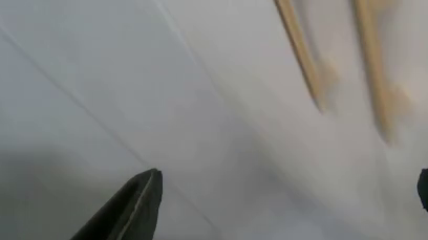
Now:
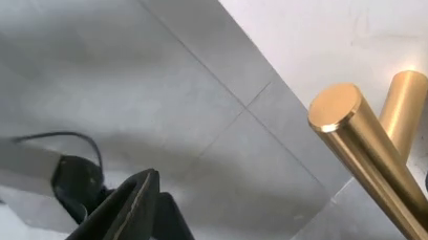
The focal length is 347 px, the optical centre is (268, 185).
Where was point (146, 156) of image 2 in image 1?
[9, 225]
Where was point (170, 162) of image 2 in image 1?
[38, 229]
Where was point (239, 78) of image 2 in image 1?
[113, 146]
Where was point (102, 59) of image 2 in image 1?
out of view
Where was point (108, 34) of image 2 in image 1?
out of view
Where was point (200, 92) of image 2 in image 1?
[73, 160]
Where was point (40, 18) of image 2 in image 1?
out of view
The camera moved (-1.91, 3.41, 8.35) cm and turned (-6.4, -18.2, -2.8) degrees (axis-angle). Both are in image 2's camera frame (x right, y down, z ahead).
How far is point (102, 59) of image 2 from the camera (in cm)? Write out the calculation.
Same point in image 1: out of view, so can't triangulate
Estimated depth ≈ 53.7 cm
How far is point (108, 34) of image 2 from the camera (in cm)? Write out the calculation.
Same point in image 1: out of view, so can't triangulate
Estimated depth ≈ 51.7 cm
